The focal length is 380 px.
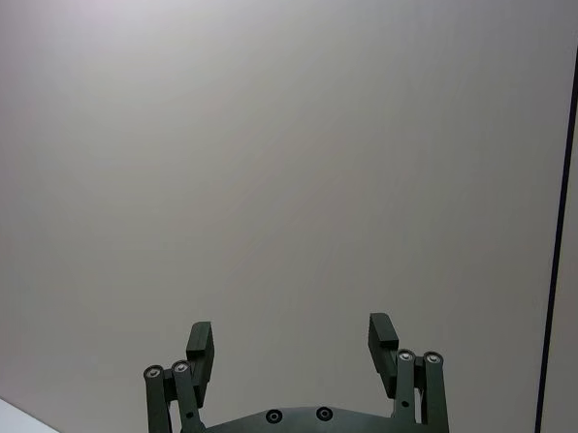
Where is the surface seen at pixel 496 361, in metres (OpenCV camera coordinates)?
(0.179, 0.126, 0.330)

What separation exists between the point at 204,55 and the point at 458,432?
476 millimetres

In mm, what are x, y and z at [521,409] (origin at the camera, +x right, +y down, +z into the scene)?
(197, 164, 325)

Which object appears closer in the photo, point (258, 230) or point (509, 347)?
point (509, 347)

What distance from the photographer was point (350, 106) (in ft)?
1.206

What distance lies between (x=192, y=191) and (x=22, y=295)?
0.479 meters

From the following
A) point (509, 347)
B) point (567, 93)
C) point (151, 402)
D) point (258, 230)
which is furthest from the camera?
point (258, 230)

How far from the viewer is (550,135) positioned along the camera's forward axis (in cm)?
29.3

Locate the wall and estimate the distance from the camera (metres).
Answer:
(266, 177), 0.422 metres

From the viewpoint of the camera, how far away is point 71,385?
652 millimetres

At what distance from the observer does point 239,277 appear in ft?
1.496

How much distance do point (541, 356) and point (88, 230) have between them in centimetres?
59.6

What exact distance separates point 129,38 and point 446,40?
0.408 metres

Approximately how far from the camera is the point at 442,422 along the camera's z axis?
0.374ft

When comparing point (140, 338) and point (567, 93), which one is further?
point (140, 338)

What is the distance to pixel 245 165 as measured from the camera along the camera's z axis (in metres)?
0.434

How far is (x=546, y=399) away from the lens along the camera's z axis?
0.315 metres

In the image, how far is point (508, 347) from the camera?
12.77 inches
